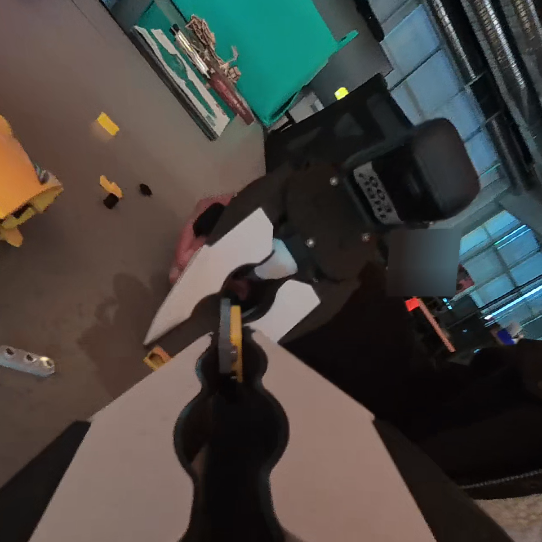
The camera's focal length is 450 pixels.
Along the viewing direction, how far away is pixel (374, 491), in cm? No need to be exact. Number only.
7
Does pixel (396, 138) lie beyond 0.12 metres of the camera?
yes
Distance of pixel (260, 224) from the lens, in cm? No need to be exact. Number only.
28
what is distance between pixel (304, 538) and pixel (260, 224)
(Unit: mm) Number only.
222
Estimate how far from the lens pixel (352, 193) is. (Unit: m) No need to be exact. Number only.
0.30
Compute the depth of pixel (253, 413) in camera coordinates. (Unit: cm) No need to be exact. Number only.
26
